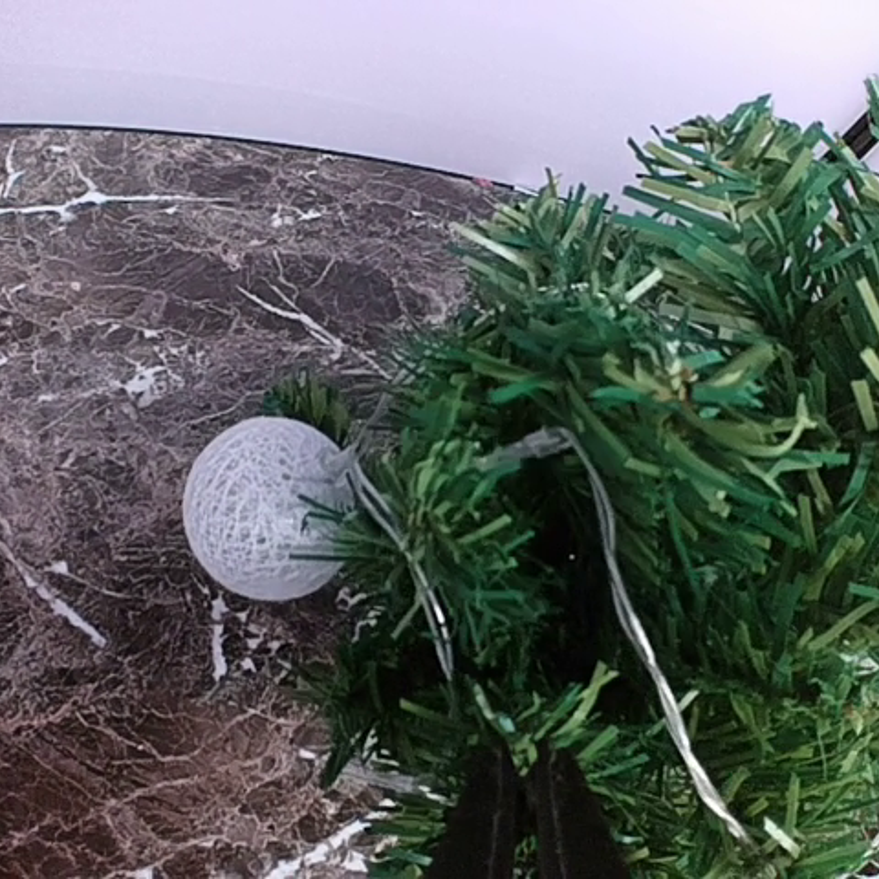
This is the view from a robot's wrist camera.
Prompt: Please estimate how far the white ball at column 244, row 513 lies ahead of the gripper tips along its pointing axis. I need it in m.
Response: around 0.060 metres

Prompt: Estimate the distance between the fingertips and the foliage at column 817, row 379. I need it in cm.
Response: around 7.8 centimetres

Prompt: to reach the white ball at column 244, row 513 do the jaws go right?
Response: nope

